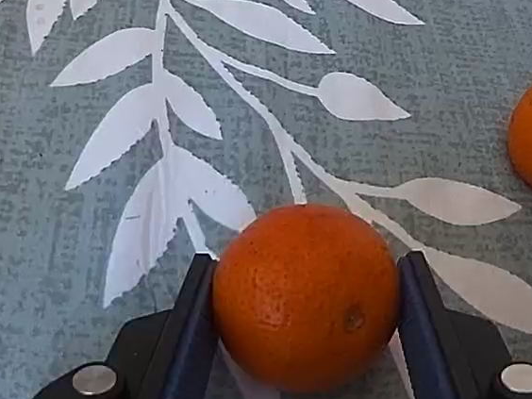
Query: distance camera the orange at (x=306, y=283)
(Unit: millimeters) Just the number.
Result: 100
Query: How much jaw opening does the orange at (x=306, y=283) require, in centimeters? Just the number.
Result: 3.5
